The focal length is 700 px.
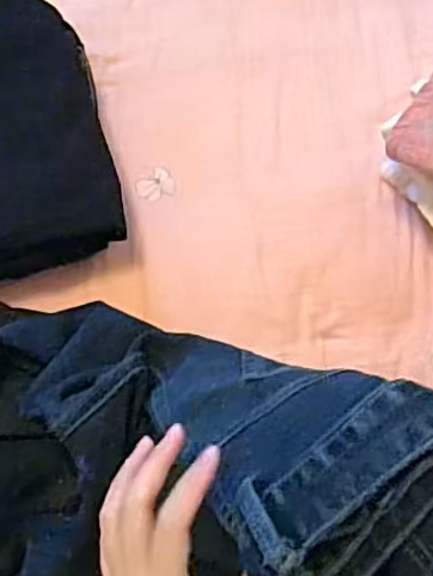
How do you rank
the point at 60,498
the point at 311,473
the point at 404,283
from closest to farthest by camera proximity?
the point at 311,473 → the point at 60,498 → the point at 404,283

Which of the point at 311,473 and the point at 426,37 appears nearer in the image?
the point at 311,473

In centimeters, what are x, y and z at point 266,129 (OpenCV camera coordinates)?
(5.2, -16.5, 70.8)

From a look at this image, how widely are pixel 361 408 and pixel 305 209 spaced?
33.8 cm

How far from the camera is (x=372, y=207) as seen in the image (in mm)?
672

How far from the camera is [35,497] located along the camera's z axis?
560 millimetres

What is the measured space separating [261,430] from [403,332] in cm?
28.5

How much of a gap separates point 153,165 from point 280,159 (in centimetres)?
13.0

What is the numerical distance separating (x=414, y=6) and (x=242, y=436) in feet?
1.905

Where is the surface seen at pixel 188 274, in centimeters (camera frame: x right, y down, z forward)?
(-2.6, -1.4, 66.2)

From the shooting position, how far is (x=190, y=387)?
0.487 meters

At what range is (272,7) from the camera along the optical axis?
769 millimetres

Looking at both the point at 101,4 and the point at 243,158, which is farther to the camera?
the point at 101,4

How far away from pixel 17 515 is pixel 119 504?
201 mm

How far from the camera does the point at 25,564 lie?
0.572 meters

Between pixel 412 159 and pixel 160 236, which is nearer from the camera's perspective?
pixel 412 159

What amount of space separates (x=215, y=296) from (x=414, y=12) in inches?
16.15

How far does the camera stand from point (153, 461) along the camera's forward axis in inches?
15.83

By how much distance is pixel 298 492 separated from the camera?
359 mm

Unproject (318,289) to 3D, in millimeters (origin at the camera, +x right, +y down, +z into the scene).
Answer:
(96, 1, 654)

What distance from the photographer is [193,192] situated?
69.3cm

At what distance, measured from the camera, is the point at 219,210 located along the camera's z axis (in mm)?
683

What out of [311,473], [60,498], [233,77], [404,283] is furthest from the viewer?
[233,77]
